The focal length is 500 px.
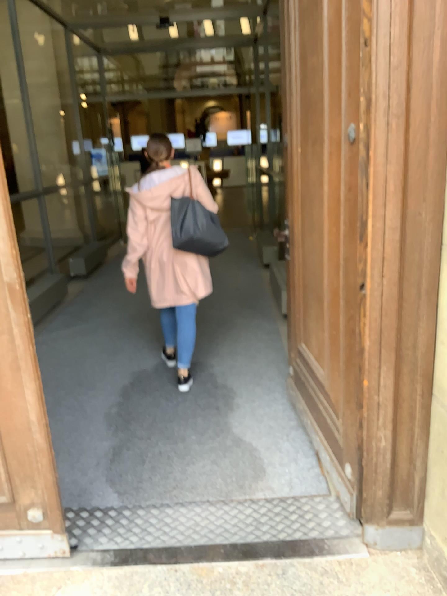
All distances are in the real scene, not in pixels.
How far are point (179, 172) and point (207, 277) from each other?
2.14 ft

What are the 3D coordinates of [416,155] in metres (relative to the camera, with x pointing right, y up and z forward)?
(0.56, 0.41, 1.47)

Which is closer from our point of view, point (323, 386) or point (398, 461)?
point (398, 461)

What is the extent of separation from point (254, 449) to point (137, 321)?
2.33m

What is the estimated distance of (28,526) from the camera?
1.86 meters

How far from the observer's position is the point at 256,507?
2.15 metres

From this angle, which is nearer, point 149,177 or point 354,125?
point 354,125

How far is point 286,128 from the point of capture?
246cm

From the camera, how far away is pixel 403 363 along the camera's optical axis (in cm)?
167

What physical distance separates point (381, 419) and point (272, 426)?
3.84 feet

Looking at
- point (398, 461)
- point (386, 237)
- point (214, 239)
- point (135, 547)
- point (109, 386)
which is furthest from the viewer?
point (109, 386)

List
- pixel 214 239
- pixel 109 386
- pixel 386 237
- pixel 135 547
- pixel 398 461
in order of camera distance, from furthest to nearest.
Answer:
1. pixel 109 386
2. pixel 214 239
3. pixel 135 547
4. pixel 398 461
5. pixel 386 237

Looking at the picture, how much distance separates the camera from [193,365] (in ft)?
11.8

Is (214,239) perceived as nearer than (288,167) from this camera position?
No

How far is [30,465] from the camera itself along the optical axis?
179cm

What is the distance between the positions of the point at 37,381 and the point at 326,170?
129 centimetres

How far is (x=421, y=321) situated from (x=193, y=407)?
5.79ft

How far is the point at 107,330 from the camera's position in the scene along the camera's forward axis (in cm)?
445

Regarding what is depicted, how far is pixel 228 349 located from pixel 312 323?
163cm

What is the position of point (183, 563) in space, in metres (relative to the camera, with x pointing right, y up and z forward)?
(-0.15, -0.98, 1.83)

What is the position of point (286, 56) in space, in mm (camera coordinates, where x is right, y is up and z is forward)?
(288, 1119, 2332)

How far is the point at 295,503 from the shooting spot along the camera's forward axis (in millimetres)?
2162

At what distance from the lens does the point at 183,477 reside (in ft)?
7.86
